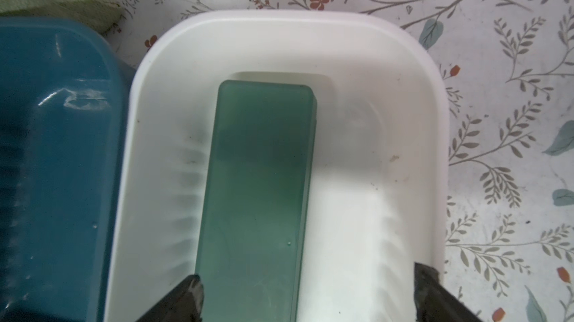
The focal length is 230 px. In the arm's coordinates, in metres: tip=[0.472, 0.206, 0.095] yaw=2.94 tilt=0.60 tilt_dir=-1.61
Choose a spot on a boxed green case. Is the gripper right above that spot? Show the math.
Boxed green case: at (257, 190)
Going straight down, the gripper lands at: (320, 246)
Offset right in the image ≈ -0.041 m
Offset up in the image ≈ 0.039 m
Image right, in the arm's axes = (cos(yaw), sin(yaw)) = (cos(2.94), sin(2.94)) = (-0.980, 0.200)
Image up, in the arm's axes = (-sin(yaw), cos(yaw)) = (-0.200, -0.980)
Move = offset right × image right + offset up × image up = -0.041 × (-0.980, 0.200) + 0.039 × (-0.200, -0.980) = (0.032, -0.046) m
New position = tip + move = (0.472, 0.206) + (0.032, -0.046) = (0.504, 0.160) m
Distance to move = √(0.032² + (-0.046)²) = 0.056 m
Lined up (within 0.02 m)? 0.056 ≥ 0.02, so no
